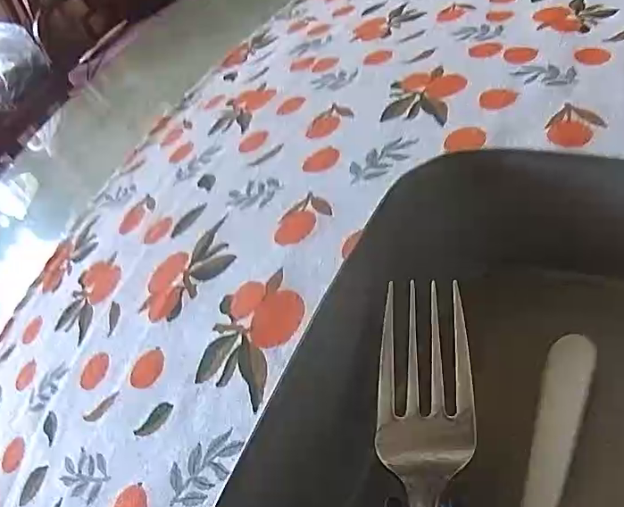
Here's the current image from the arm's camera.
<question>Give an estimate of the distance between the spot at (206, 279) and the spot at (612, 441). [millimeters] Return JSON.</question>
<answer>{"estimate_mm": 196}</answer>
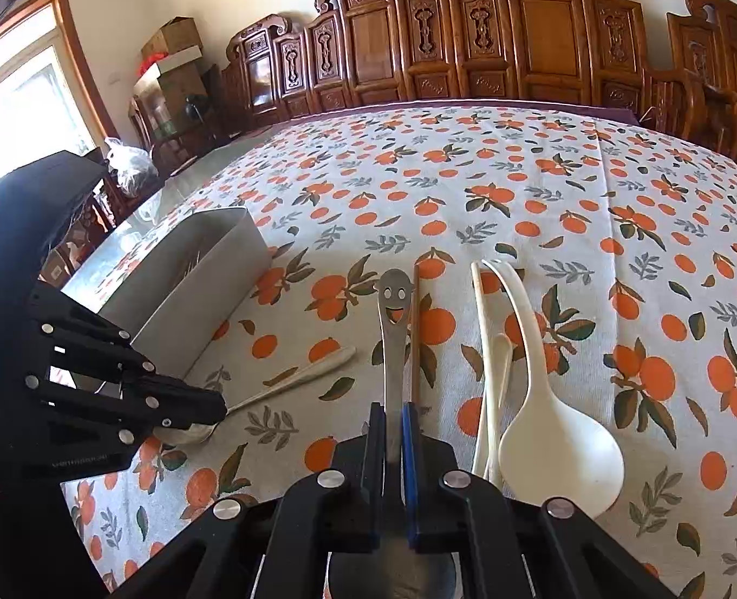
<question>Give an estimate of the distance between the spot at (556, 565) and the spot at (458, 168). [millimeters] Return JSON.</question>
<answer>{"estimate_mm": 361}</answer>
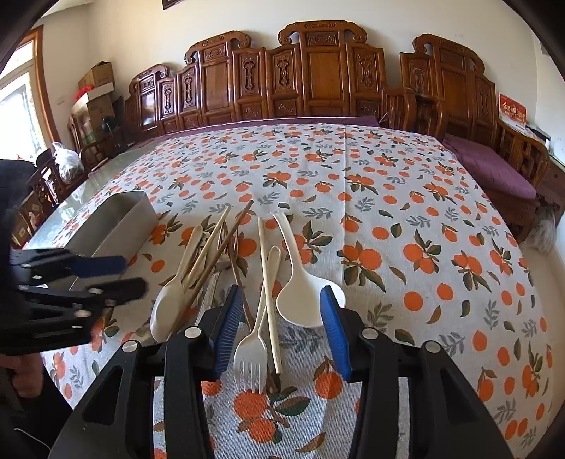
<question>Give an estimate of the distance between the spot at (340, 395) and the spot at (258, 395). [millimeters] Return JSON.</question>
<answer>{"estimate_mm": 61}</answer>
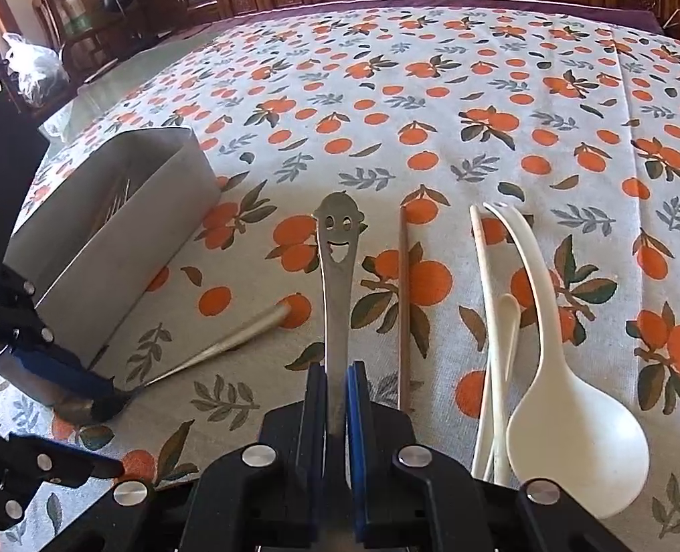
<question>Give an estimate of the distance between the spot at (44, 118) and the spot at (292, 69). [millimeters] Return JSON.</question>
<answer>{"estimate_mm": 1611}</answer>
